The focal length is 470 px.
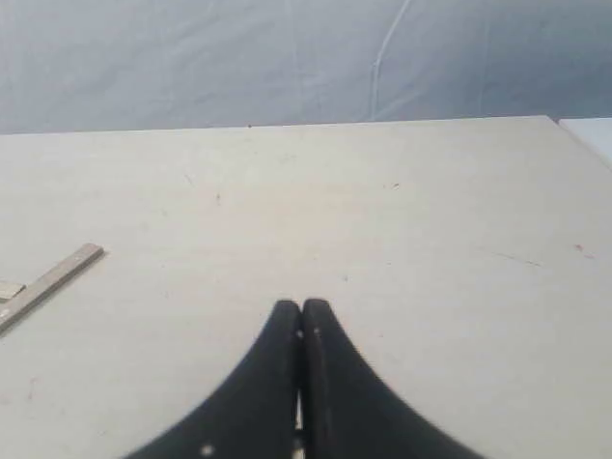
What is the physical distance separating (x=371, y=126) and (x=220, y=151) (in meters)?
0.210

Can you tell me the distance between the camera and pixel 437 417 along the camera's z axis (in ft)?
0.971

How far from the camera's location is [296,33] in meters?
0.753

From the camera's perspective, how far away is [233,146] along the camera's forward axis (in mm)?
608

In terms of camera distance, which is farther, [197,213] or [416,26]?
[416,26]

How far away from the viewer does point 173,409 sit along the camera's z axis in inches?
11.94

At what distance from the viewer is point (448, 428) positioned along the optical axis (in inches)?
11.42

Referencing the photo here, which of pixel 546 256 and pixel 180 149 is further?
pixel 180 149

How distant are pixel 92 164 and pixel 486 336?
1.549ft

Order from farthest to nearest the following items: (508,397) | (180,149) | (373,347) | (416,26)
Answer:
(416,26) > (180,149) > (373,347) > (508,397)

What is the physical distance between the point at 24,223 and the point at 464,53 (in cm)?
67.4

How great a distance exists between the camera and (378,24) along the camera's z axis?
749 millimetres

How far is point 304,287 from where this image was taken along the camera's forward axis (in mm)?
390

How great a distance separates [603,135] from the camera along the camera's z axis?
61.5cm

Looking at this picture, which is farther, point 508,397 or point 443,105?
point 443,105

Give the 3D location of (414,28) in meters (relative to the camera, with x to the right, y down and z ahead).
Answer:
(0.173, -0.321, 0.752)

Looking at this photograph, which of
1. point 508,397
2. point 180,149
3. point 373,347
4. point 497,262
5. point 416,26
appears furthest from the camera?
point 416,26

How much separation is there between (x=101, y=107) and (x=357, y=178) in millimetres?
506

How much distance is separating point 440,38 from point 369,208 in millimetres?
423

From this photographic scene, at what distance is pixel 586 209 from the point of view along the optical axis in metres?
0.479

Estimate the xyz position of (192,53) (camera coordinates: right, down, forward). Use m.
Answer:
(-0.184, -0.285, 0.762)

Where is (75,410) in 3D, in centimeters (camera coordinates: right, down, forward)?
(-14.3, 11.2, 30.4)

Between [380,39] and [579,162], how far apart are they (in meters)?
0.364
